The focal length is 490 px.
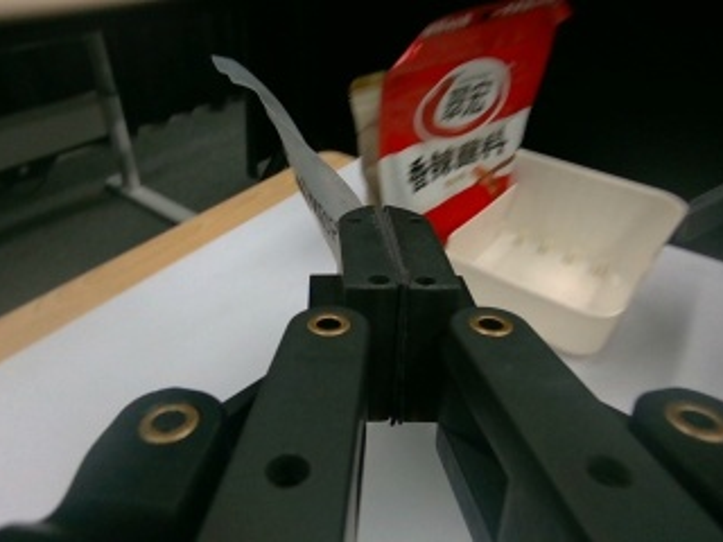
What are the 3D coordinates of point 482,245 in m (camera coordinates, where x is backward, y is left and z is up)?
(-0.468, -0.114, 0.025)

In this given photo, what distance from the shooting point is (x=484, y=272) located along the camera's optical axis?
38.0 cm

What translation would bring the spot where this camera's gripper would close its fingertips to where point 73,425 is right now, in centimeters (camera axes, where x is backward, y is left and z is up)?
(-20.1, 18.8, -10.5)

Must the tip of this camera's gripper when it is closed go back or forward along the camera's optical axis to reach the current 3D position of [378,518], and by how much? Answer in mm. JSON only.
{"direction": "forward", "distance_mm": 152}

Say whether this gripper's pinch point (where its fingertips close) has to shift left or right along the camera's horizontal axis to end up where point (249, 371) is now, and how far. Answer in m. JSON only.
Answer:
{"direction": "left", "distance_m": 0.083}

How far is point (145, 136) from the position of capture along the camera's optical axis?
7.270 ft

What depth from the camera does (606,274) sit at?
45.1 cm

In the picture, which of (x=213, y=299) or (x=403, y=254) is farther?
(x=213, y=299)

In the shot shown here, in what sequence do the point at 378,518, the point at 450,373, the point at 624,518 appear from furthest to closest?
the point at 378,518 > the point at 450,373 > the point at 624,518

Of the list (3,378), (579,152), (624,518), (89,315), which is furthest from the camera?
(579,152)

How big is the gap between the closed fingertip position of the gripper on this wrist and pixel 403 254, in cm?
1.0

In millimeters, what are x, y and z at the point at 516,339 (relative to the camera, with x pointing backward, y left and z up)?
(-76, -24, -11)

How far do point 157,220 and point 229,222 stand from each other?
131.9 cm

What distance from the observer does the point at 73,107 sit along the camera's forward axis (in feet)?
5.062

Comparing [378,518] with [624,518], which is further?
[378,518]

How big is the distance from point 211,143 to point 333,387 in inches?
91.13

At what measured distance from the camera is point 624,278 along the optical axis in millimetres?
415

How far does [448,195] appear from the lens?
0.433 meters

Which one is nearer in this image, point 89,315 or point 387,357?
point 387,357

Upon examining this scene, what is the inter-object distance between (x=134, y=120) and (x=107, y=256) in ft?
3.096

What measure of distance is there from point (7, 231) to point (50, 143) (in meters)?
0.350

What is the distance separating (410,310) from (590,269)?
0.426 m

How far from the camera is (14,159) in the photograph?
146.5 cm

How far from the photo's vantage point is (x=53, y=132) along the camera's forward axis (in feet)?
4.986

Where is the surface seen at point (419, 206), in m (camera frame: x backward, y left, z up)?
(-0.412, -0.048, 0.054)

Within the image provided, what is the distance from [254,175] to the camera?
1.587 meters

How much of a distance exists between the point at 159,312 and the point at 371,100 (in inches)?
9.38
